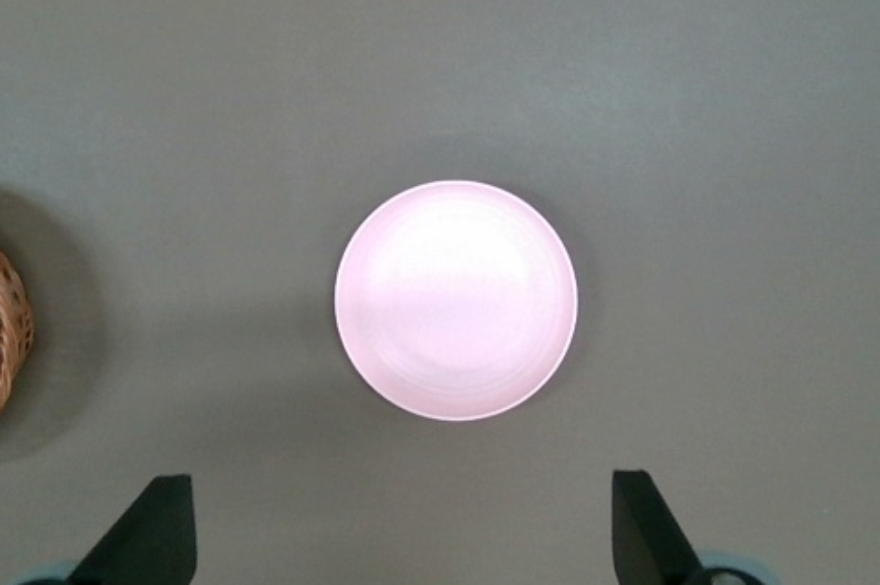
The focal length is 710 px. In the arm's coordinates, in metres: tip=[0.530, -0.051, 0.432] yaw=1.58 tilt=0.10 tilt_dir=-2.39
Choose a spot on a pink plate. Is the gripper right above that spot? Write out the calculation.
Pink plate: pixel (456, 280)
Spot straight below the gripper: (466, 275)
Offset right in the picture ≈ -0.009 m
Offset up in the picture ≈ -0.004 m
Picture right, in the arm's axes = (cos(yaw), sin(yaw)) = (cos(1.58), sin(1.58)) = (-0.009, 1.000)
Picture up, in the arm's axes = (-sin(yaw), cos(yaw)) = (-1.000, -0.009)
Move = offset right × picture right + offset up × picture up = -0.009 × (-0.009, 1.000) + (-0.004) × (-1.000, -0.009) = (0.004, -0.009) m
New position = tip + move = (0.530, -0.051) + (0.004, -0.009) = (0.534, -0.060) m
Length of the move = √(0.004² + (-0.009)²) = 0.010 m
Lined up (within 0.02 m)? 0.010 < 0.02, so yes
